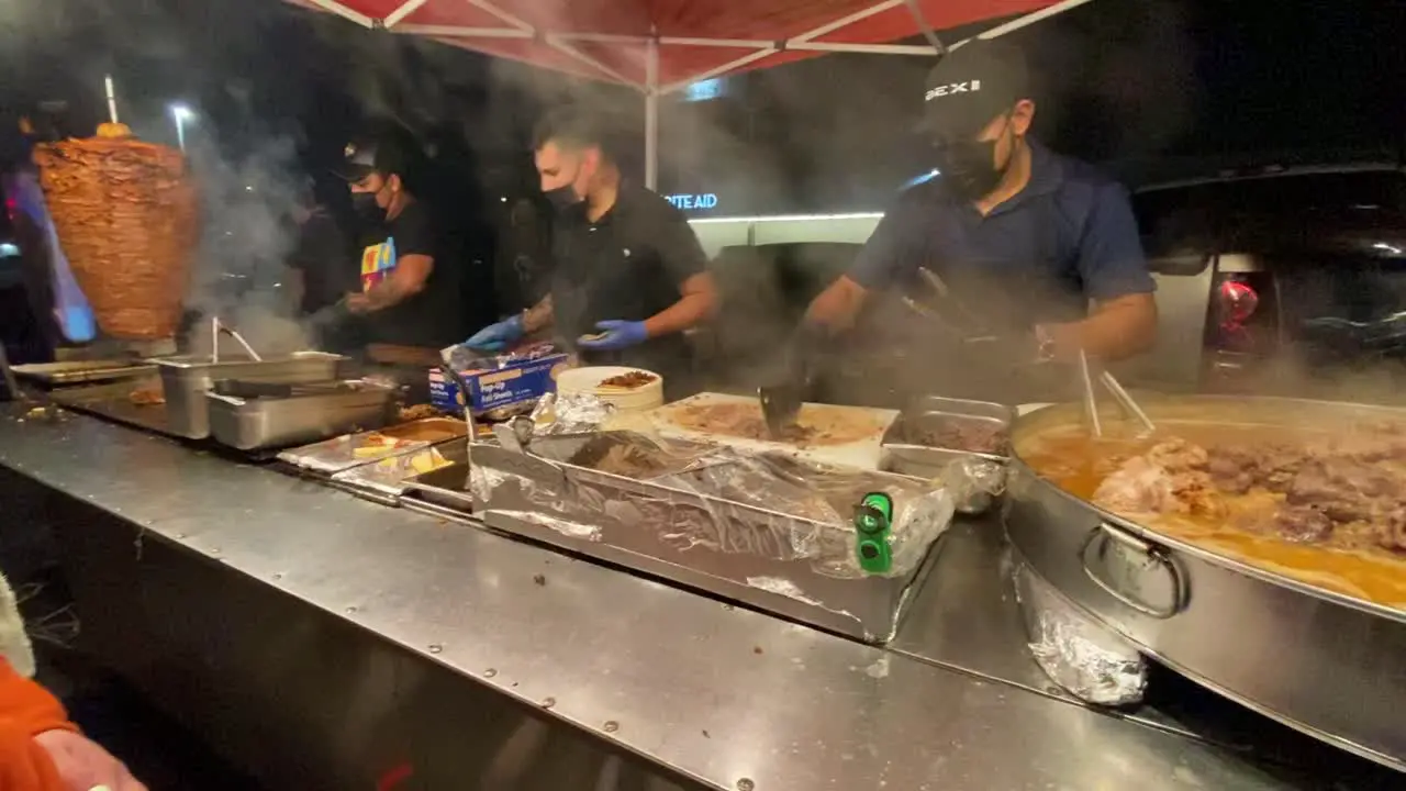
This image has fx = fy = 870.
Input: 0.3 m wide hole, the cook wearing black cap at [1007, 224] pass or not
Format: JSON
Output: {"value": false}
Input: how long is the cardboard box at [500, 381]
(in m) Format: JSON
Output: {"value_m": 0.26}
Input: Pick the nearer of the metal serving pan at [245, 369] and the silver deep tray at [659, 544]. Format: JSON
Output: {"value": "silver deep tray"}
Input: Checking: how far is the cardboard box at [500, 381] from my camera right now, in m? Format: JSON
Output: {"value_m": 1.55}
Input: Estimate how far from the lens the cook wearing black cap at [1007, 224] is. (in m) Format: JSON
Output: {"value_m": 1.65}
